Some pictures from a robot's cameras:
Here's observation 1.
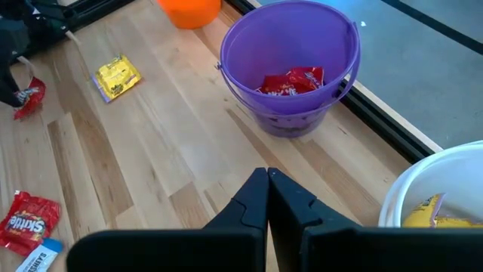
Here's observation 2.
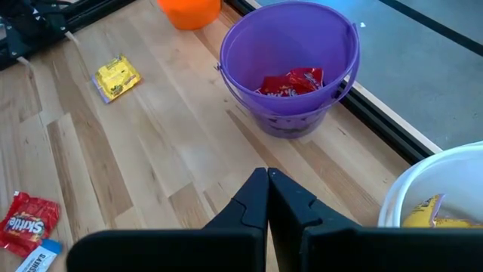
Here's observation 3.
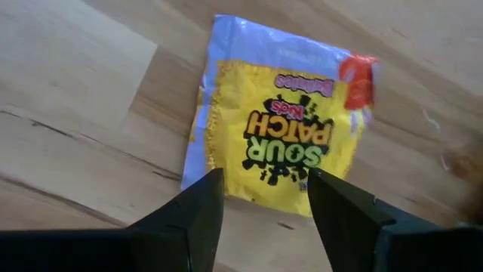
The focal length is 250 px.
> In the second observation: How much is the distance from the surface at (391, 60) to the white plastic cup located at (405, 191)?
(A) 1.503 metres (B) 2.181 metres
A
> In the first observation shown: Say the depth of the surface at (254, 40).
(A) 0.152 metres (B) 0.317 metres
B
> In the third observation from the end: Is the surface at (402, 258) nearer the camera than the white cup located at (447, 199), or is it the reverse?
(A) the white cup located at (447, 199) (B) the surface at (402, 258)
B
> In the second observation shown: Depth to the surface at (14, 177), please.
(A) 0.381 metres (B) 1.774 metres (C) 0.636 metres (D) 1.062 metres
A
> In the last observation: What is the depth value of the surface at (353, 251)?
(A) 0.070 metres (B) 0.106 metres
A
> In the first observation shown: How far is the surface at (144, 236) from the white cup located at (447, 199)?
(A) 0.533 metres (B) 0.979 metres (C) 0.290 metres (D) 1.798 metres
C
